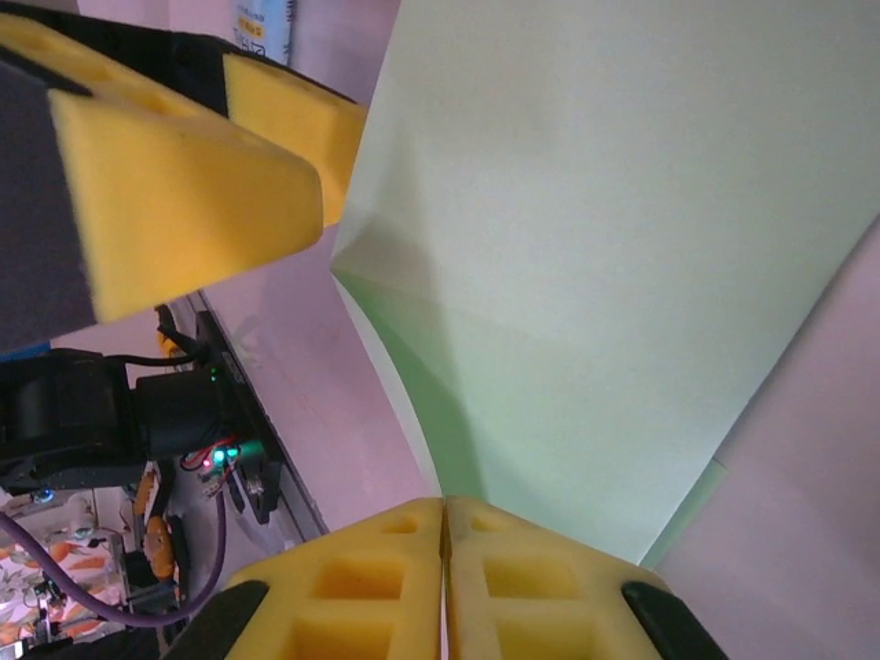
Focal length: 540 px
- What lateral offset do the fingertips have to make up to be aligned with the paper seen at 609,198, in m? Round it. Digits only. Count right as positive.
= 0.03
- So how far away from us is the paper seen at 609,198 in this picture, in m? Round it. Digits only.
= 0.11
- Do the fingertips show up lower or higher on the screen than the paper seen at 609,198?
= lower
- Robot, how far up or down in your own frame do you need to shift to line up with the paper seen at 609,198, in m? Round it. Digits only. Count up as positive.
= 0.05
